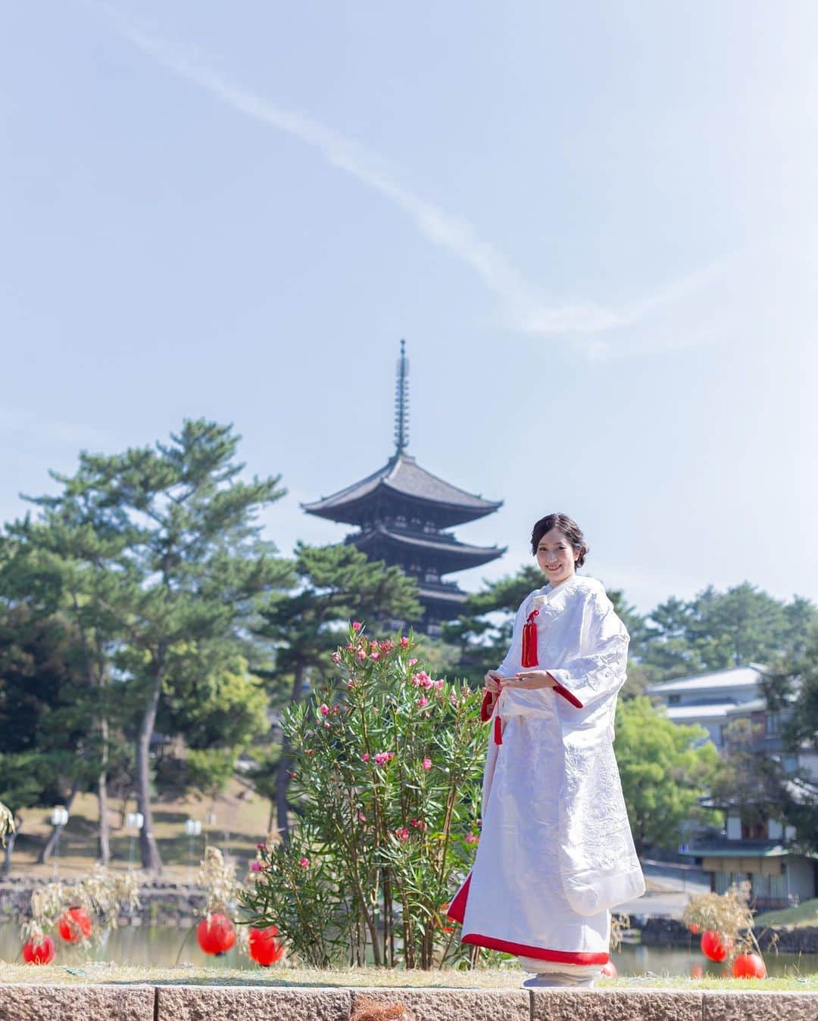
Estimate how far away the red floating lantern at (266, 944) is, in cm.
574.6
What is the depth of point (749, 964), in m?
5.656
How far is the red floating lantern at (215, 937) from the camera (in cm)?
650.4
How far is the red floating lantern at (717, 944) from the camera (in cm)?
736.3
